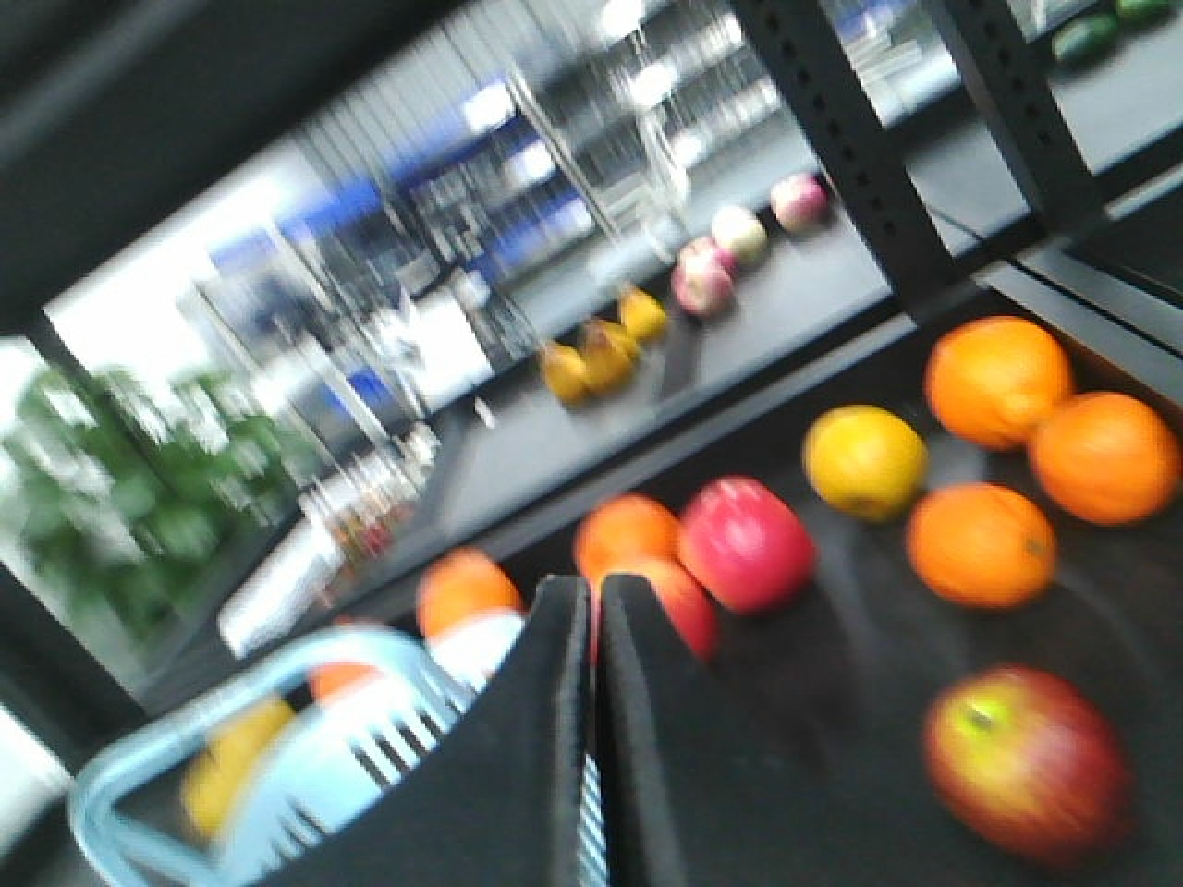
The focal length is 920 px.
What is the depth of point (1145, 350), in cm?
54.3
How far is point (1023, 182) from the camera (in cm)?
75.4
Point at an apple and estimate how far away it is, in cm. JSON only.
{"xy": [1024, 762], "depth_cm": 37.4}
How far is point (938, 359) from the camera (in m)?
0.671
